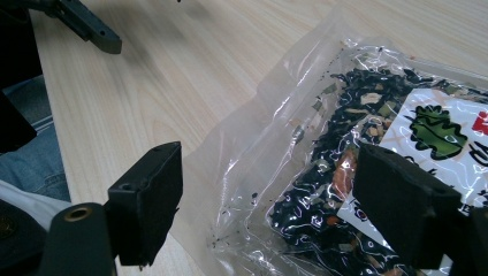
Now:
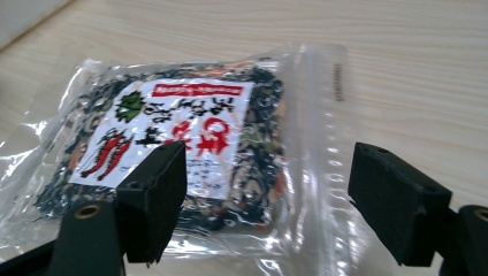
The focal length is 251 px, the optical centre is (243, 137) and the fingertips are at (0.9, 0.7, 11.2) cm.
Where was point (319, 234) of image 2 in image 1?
out of view
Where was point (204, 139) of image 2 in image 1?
out of view
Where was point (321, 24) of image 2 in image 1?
out of view
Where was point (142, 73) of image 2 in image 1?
[441, 78]
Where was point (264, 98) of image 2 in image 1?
out of view
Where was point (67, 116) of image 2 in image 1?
[319, 98]
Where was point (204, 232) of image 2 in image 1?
out of view
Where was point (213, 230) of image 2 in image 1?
out of view
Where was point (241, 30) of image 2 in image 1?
out of view
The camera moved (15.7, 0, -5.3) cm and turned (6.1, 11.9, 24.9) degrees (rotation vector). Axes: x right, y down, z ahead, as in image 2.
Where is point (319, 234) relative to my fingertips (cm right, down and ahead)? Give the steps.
Same point in image 1: out of view, so can't triangulate
Estimated depth ≈ 13.9 cm
Right of the camera = (x − centre x) × depth ÷ focal length = (319 − 243) × 13.9 ÷ 251 = 4.2 cm
Down from the camera = (y − centre y) × depth ÷ focal length = (234 − 137) × 13.9 ÷ 251 = 5.4 cm
From the fingertips = (right, down, depth) − fingertips = (4.2, 5.4, 13.9) − (0.9, 0.7, 11.2) = (3.3, 4.7, 2.7) cm
Is that point where the fingertips would close? no
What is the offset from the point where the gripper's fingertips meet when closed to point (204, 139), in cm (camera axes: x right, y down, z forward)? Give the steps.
Same point in image 1: out of view, so can't triangulate
Estimated depth ≈ 17.3 cm
Right of the camera = (x − centre x) × depth ÷ focal length = (204 − 243) × 17.3 ÷ 251 = -2.7 cm
Down from the camera = (y − centre y) × depth ÷ focal length = (139 − 137) × 17.3 ÷ 251 = 0.1 cm
From the fingertips = (right, down, depth) − fingertips = (-2.7, 0.1, 17.3) − (0.9, 0.7, 11.2) = (-3.6, -0.6, 6.1) cm
Is that point where the fingertips would close? no
